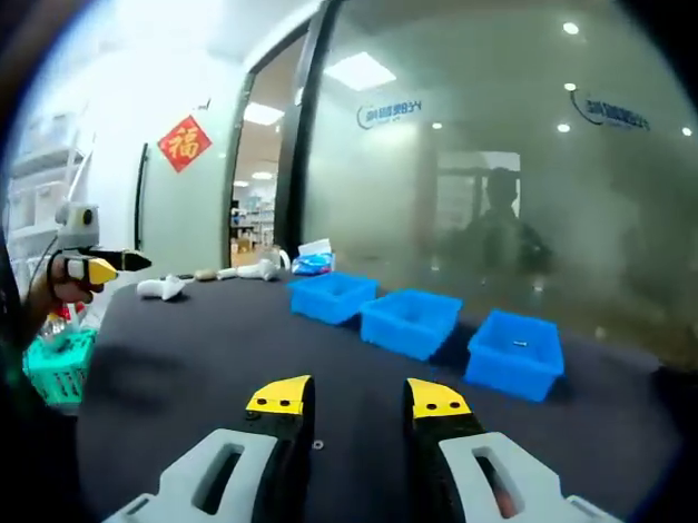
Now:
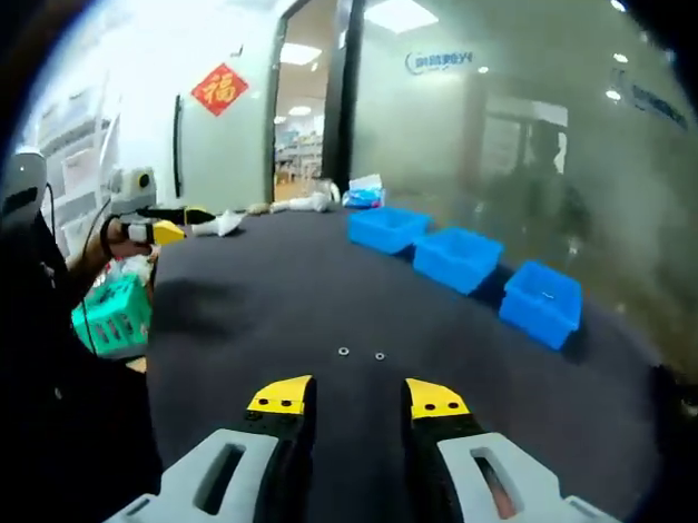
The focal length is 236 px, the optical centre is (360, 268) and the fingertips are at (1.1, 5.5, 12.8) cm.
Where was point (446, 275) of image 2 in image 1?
[400, 342]
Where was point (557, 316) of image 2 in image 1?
[534, 365]
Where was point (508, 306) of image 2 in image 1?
[474, 367]
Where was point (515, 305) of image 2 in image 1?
[484, 364]
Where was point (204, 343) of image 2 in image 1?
[136, 414]
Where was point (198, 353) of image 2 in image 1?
[130, 424]
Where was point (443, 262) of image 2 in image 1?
[395, 328]
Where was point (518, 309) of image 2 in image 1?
[487, 368]
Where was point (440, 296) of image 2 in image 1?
[393, 368]
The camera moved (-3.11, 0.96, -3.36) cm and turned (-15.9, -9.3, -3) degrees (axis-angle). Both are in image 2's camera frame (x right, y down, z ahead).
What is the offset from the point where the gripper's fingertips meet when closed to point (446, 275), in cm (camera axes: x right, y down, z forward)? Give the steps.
Match in image 1: (400, 342)
Lens distortion: too large to triangulate
Depth ≈ 35.0 cm
Right of the camera ≈ 13.5 cm
Down from the camera ≈ 1.1 cm
Offset = (right, down, depth) − fingertips = (13.5, 1.1, 35.0) − (1.1, 5.5, 12.8) = (12.4, -4.4, 22.2) cm
Between the fingers? no
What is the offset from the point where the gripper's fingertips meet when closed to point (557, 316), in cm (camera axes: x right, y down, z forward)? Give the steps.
Match in image 1: (534, 365)
Lens distortion: too large to triangulate
Depth ≈ 21.4 cm
Right of the camera ≈ 24.7 cm
Down from the camera ≈ 6.0 cm
Offset = (right, down, depth) − fingertips = (24.7, 6.0, 21.4) − (1.1, 5.5, 12.8) = (23.6, 0.5, 8.6) cm
Between the fingers? no
